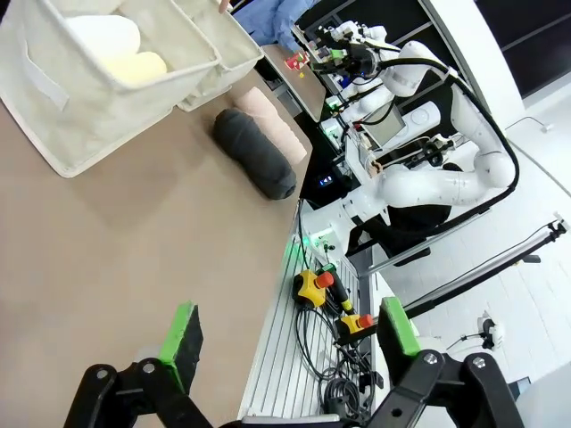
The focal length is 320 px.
What's the range from the camera to point (407, 289)?
about 2679 mm
please estimate depth for point (225, 191)
about 551 mm
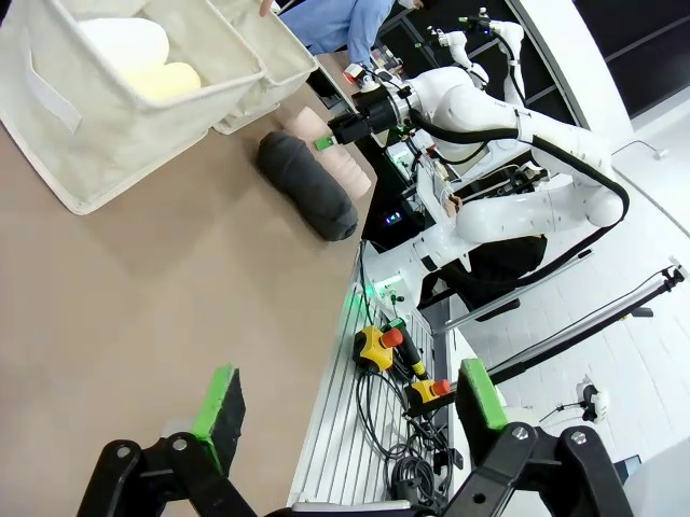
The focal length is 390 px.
What's the range from the camera to point (175, 156)?
about 448 mm
please estimate depth for point (383, 255)
about 1080 mm
